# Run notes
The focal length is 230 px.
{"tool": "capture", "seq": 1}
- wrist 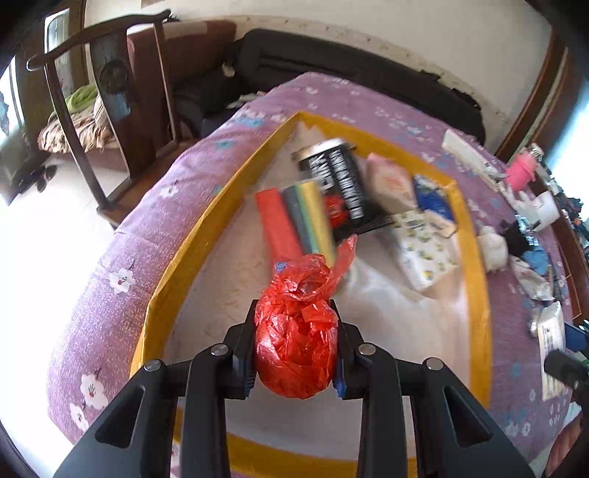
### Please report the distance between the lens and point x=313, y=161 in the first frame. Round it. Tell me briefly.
20 centimeters.

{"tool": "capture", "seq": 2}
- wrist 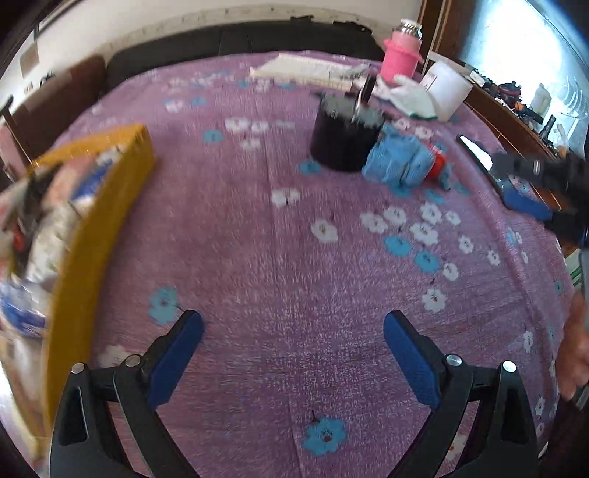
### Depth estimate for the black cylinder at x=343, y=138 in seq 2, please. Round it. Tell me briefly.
Depth: 16 centimeters.

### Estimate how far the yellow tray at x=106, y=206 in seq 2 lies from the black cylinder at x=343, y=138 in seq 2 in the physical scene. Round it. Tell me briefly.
Estimated: 18 centimeters.

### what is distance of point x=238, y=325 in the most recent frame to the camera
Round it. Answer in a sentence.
I'd say 11 centimeters.

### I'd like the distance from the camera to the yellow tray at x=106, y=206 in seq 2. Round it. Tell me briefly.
Looks like 11 centimeters.

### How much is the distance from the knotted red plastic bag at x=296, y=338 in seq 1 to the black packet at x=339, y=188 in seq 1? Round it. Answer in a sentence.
They're about 14 centimeters apart.

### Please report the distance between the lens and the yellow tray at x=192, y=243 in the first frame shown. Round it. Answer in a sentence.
Its depth is about 13 centimeters.

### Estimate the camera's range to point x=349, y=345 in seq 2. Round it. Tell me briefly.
11 centimeters or so.

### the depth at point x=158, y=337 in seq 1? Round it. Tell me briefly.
Roughly 10 centimeters.

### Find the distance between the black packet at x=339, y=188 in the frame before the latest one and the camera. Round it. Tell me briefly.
18 centimeters.

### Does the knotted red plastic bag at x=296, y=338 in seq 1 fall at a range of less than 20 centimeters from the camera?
Yes.

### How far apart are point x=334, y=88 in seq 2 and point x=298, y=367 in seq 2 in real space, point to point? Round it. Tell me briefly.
Looks like 39 centimeters.

